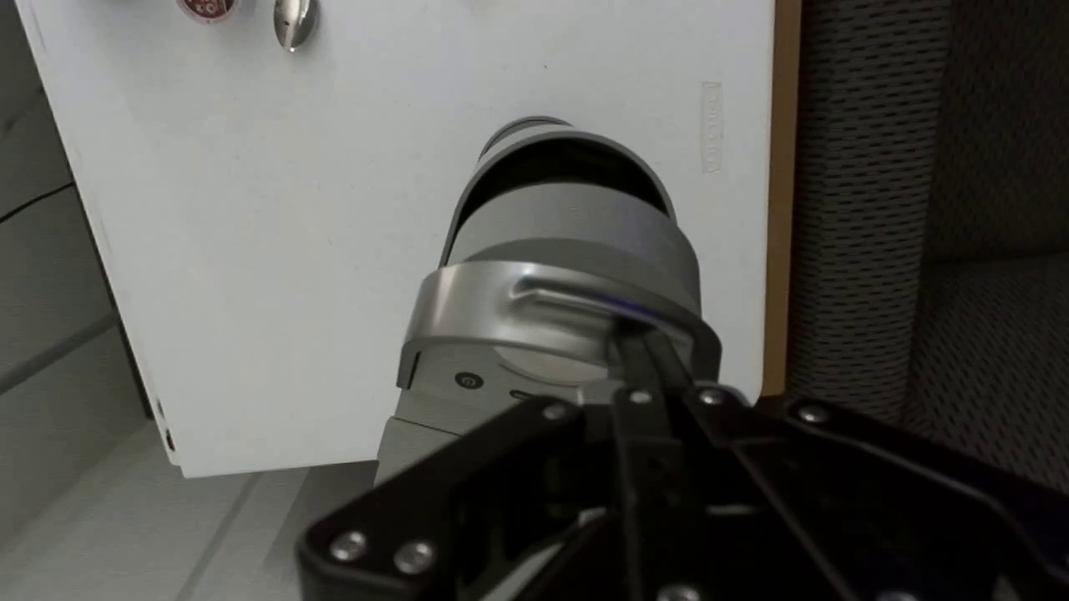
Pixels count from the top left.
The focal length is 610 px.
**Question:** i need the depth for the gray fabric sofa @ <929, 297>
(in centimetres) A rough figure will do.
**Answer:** 78 cm

